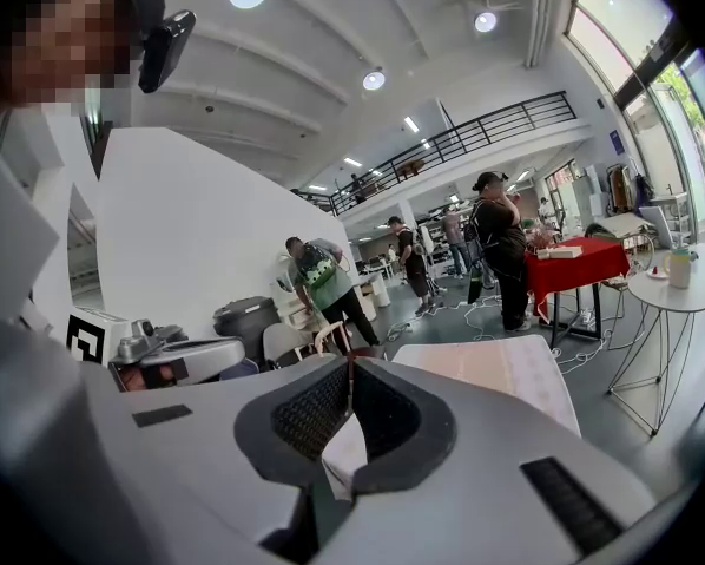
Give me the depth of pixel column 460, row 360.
About 0.59 m from the camera.
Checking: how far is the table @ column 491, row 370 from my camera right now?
0.47 m, roughly.
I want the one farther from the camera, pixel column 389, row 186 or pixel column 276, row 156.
Pixel column 276, row 156, I'd say.
